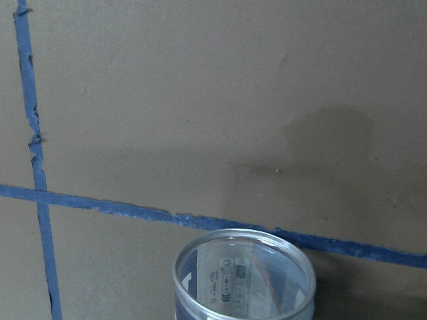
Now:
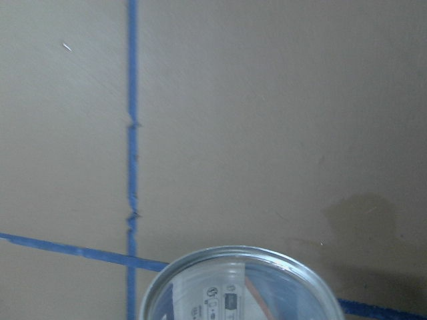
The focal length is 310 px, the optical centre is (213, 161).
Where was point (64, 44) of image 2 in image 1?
out of view
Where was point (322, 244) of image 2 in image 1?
[278, 170]
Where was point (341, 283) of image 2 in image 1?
[299, 214]
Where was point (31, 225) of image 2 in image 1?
out of view
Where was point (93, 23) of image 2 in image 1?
out of view
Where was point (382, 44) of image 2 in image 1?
out of view
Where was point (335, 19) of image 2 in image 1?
out of view
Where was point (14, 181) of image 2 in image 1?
out of view
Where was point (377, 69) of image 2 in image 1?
out of view
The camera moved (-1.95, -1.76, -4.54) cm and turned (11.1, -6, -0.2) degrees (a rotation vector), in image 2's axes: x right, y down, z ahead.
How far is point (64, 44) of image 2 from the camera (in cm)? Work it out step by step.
Same point in image 1: out of view, so can't triangulate
Depth by eye ≈ 25.2 cm
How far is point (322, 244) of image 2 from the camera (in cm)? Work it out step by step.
Same point in image 1: (278, 170)
Lens distortion: small
Without the rotation = (278, 170) rotated by (-11.1, 6, 0.2) degrees = (315, 233)
Shift in y = 233 - 244 = -11 px
Pixels from centre = 233 - 161 = 72 px
Depth = (focal length · move down - pixels from centre · move ahead) / shift = (310 · (-1.76) - 72 · (-4.54)) / (-11) = (-545.6 - (-326.88)) / (-11) = -218.72 / (-11) = 19.9 cm
